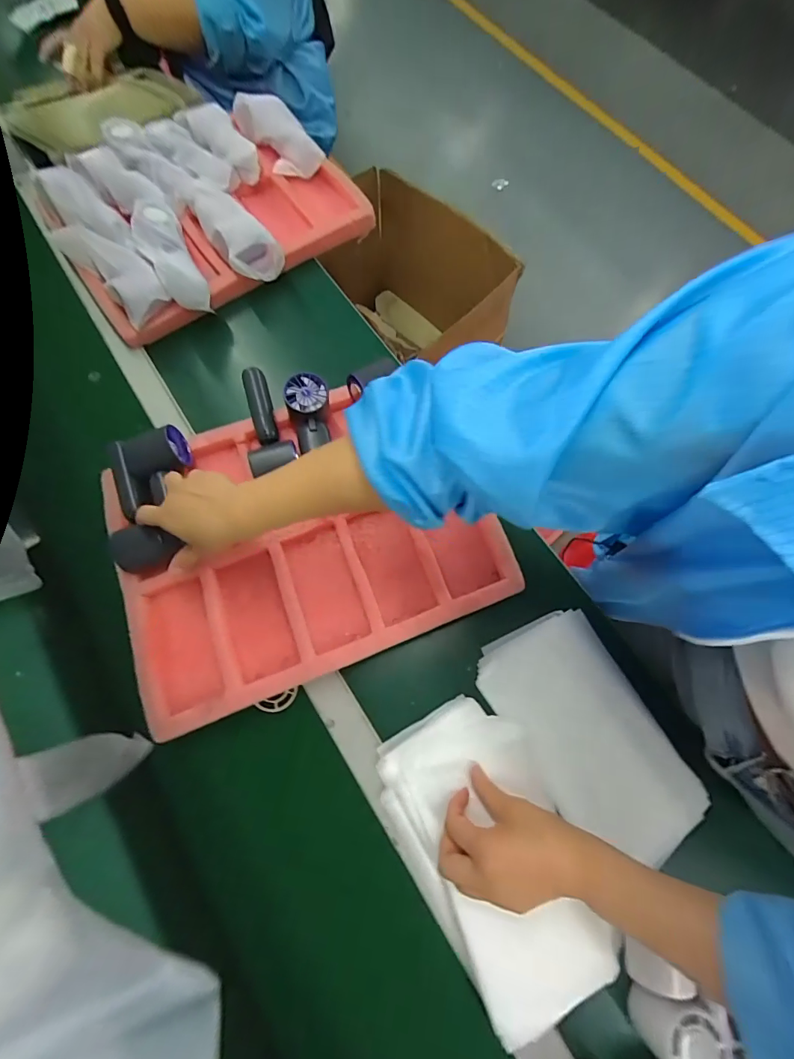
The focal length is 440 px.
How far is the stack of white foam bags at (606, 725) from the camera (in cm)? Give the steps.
Opposite edges: (512, 632), (670, 857)
Actual size ≈ 30.3 cm
Size in the image = √((670 − 512)² + (857 − 632)²) = 275 px
Depth = focal length × actual size ÷ size in the image = 440 × 30.3 ÷ 275 = 48.5 cm
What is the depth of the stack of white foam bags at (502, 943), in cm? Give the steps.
Opposite edges: (425, 717), (569, 1013)
Actual size ≈ 32.6 cm
Size in the image = √((569 − 425)² + (1013 − 717)²) = 329 px
Depth = focal length × actual size ÷ size in the image = 440 × 32.6 ÷ 329 = 43.6 cm
